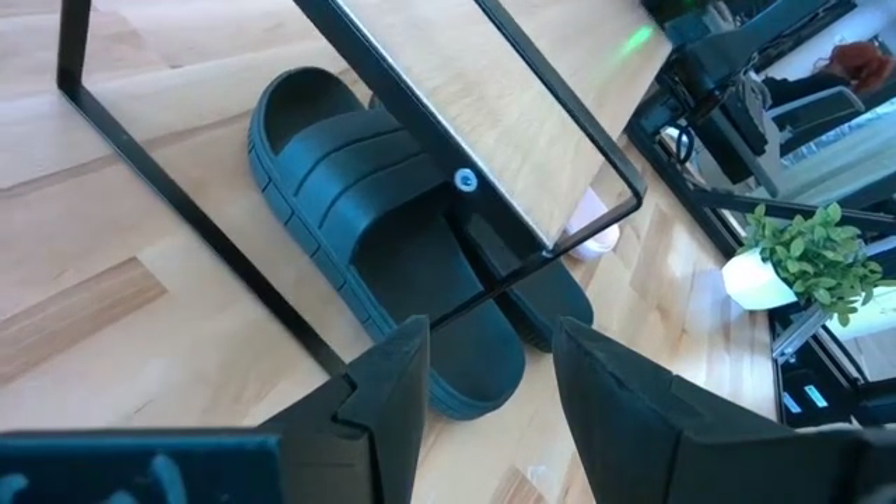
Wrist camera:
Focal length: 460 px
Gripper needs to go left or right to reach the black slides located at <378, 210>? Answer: left
